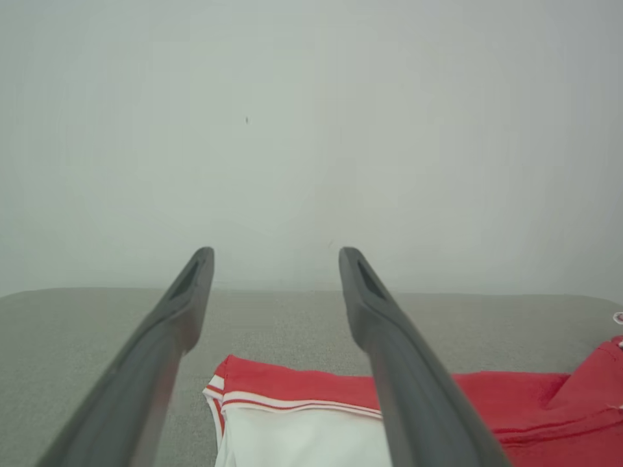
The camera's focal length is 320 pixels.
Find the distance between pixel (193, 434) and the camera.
23.5 cm
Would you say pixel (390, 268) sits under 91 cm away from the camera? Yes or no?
yes
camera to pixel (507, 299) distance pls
54.2 cm
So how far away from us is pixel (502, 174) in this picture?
66.2 cm
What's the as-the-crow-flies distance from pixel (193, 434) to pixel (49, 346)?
19.6 cm
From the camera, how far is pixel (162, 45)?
46.0 cm
